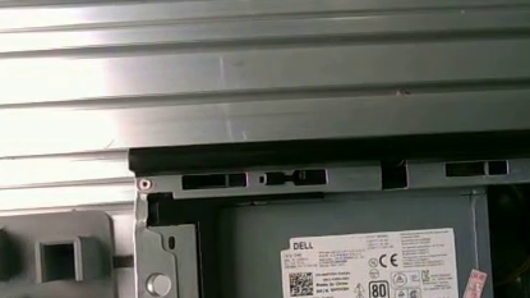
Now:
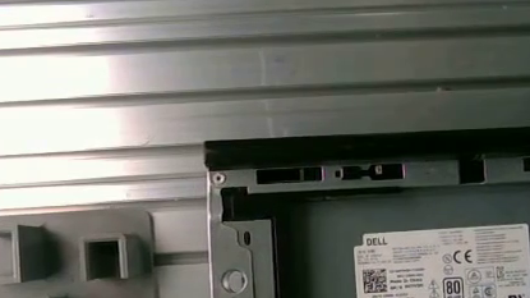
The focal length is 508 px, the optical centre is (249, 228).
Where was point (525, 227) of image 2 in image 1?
[450, 231]
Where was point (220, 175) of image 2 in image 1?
[146, 181]
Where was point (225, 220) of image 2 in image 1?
[150, 225]
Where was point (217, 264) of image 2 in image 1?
[142, 267]
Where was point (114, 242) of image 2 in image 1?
[69, 244]
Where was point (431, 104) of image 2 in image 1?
[388, 107]
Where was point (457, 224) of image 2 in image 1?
[383, 228]
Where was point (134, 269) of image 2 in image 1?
[91, 271]
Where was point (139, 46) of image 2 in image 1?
[102, 51]
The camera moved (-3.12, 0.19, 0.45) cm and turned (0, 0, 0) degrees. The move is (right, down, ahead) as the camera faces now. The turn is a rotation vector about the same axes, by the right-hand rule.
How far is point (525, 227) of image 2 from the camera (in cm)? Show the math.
In image 1: (450, 231)
Lens distortion: small
With the camera's turn undone = (450, 231) rotated by (0, 0, 0) degrees = (450, 231)
Disparity in x = 450 - 525 = -75 px
Pixels from centre = 450 - 249 = 201 px
Depth = (focal length * move right - pixels from centre * move ahead) / disparity = (508 * (-3.12) - 201 * 0.45) / (-75) = (-1584.96 - 90.45) / (-75) = -1675.41 / (-75) = 22.3 cm
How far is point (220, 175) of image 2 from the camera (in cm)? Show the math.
In image 1: (146, 181)
Lens distortion: small
With the camera's turn undone = (146, 181) rotated by (0, 0, 0) degrees = (146, 181)
Disparity in x = 146 - 220 = -74 px
Pixels from centre = 146 - 249 = -103 px
Depth = (focal length * move right - pixels from centre * move ahead) / disparity = (508 * (-3.12) - (-103) * 0.45) / (-74) = (-1584.96 - (-46.35)) / (-74) = -1538.61 / (-74) = 20.8 cm
